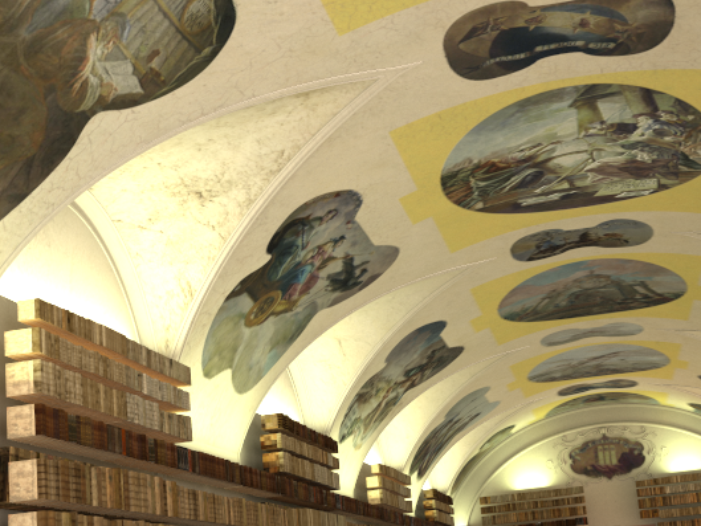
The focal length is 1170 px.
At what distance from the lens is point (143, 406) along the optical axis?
12.8m

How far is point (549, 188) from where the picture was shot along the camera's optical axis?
1731cm

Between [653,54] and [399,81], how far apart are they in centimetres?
287

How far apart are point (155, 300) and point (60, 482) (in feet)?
14.1

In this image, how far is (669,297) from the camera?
23.8 m

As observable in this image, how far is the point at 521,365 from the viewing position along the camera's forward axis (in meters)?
29.3

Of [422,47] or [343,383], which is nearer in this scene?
[422,47]

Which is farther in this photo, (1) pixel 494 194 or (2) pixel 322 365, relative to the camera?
(2) pixel 322 365

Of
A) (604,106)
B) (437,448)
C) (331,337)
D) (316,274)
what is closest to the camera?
(604,106)

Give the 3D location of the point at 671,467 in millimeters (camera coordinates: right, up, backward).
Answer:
(10433, -6621, -37386)

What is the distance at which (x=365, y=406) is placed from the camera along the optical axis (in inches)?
923

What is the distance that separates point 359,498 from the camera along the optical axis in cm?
2612

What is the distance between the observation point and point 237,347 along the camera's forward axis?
16.3 meters

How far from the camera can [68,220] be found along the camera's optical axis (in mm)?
13294

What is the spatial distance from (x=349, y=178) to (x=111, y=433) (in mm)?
4626

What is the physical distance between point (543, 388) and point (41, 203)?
24.6m

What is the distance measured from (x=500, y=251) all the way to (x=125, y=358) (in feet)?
28.8

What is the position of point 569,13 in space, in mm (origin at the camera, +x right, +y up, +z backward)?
(2253, 2552, -12214)

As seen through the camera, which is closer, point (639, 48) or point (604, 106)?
point (639, 48)

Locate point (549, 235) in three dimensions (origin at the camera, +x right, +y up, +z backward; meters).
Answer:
(3.31, 0.46, -19.51)

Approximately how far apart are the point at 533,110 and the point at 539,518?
25.0m

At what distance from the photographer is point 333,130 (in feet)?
43.9

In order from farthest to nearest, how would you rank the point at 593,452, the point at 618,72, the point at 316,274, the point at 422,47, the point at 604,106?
the point at 593,452, the point at 316,274, the point at 604,106, the point at 618,72, the point at 422,47
